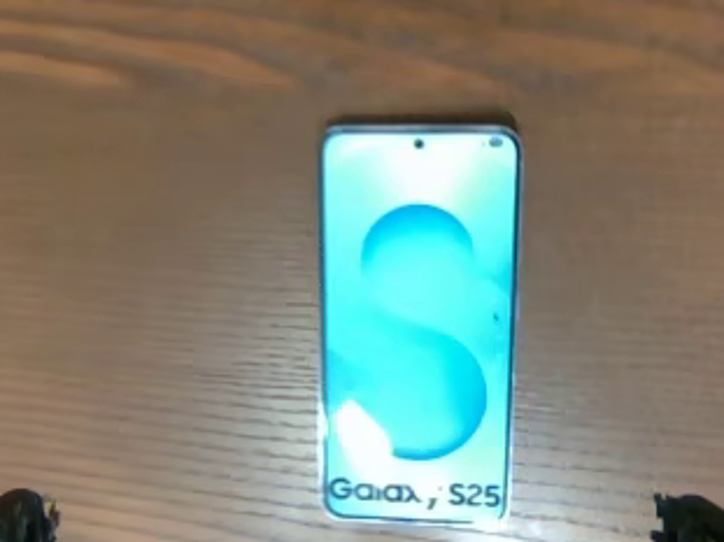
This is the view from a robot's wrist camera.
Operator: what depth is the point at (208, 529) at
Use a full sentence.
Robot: Measured from the camera, the point at (208, 529) is 30.0 cm away.
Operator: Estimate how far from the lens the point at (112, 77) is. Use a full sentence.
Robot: The point at (112, 77) is at a depth of 27.0 cm.
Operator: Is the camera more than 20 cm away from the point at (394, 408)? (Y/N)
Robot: Y
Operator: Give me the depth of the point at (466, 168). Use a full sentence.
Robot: The distance from the camera to the point at (466, 168) is 25.8 cm.
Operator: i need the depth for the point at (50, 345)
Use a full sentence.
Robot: The camera sees the point at (50, 345) at a depth of 29.0 cm.
